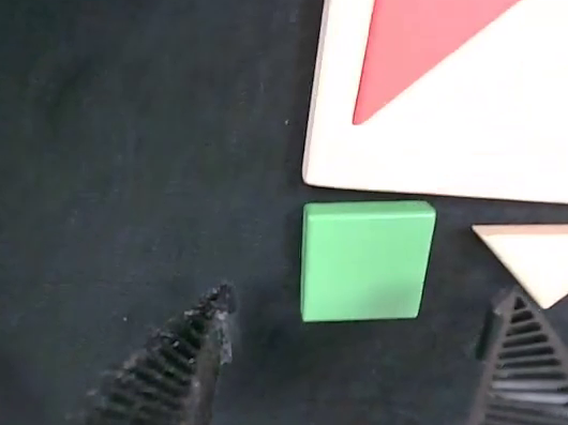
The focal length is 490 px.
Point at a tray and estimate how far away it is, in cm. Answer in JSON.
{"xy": [497, 145], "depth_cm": 13.5}
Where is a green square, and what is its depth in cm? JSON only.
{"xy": [369, 260], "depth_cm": 14.3}
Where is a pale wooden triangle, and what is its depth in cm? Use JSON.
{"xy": [551, 260], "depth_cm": 15.3}
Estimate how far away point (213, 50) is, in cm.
11.9
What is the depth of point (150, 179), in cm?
13.2
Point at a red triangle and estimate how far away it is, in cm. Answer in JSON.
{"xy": [422, 39], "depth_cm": 11.9}
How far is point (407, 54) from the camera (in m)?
0.120
